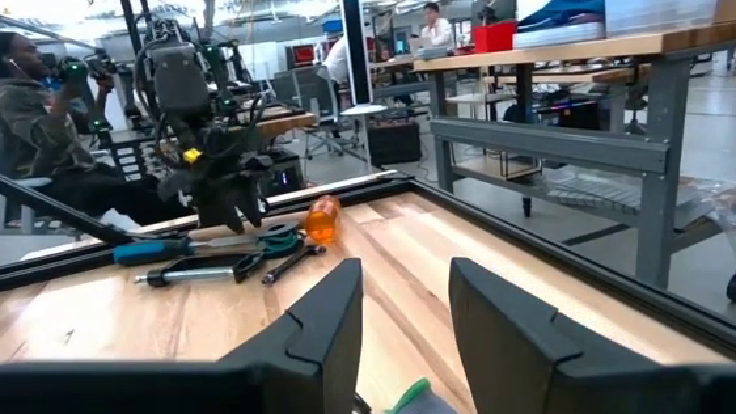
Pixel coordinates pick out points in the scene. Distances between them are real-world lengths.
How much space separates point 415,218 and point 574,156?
0.995m

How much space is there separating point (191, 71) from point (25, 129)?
7.893 ft

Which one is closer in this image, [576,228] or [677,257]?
[677,257]

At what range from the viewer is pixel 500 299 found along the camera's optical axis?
8.0cm

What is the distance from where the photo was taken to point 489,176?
207.3cm

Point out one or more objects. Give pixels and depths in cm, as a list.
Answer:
- person (25, 101): 226.6 cm

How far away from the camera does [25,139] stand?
2284mm

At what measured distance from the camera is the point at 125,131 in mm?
2488

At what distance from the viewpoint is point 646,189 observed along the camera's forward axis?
1.255 metres

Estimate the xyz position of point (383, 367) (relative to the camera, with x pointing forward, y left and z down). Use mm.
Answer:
(364, -13, 138)

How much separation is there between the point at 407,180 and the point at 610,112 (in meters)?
3.065

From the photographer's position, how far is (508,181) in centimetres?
193.3

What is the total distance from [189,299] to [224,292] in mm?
45

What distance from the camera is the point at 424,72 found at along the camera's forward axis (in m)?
2.200

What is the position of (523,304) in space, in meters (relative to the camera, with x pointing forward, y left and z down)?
(0.077, -0.028, 0.018)

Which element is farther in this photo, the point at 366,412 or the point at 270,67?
the point at 270,67

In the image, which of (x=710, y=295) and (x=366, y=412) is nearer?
(x=366, y=412)

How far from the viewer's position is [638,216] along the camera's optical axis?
4.424ft
